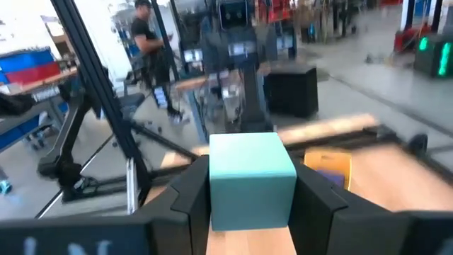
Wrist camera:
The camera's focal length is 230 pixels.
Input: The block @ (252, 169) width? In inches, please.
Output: 1.2 inches or so.
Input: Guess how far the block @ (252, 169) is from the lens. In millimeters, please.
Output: 82 millimeters from the camera.
